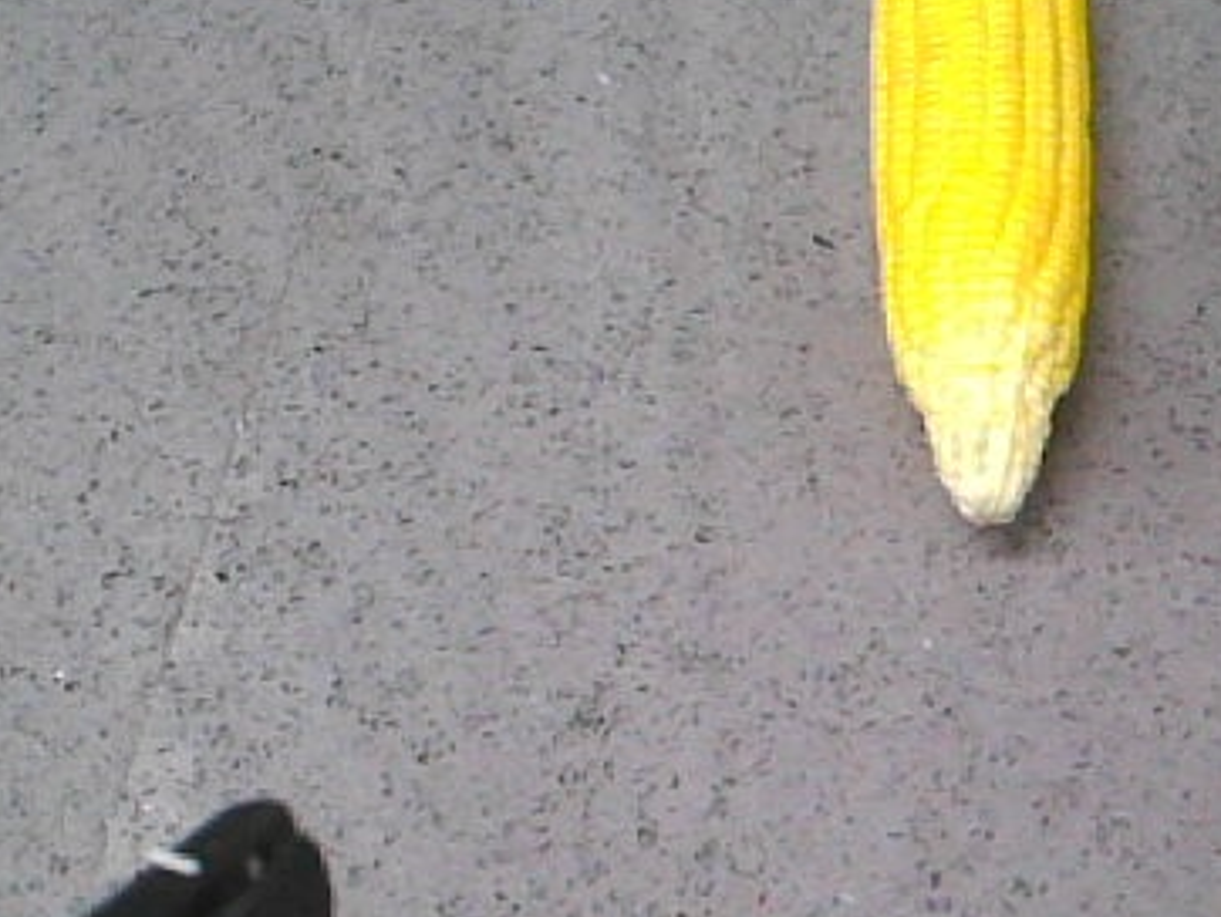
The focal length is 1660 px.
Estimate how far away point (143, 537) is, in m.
0.34
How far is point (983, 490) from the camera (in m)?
0.32
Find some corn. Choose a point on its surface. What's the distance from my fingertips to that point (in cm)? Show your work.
Where the fingertips would meet: pixel (865, 908), depth: about 11.7 cm
Corn: pixel (979, 28), depth: about 36.9 cm
Ahead = object depth - fingertip depth = 36.9 - 11.7 = 25.2 cm
Right of the fingertips: about 3.2 cm
Down from the fingertips: about -12.6 cm
Distance = sqrt(ahead^2 + right^2 + down^2) = sqrt(25.2^2 + 3.2^2 + (-12.6)^2) = 28.4 cm
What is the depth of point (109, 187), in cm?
40.3
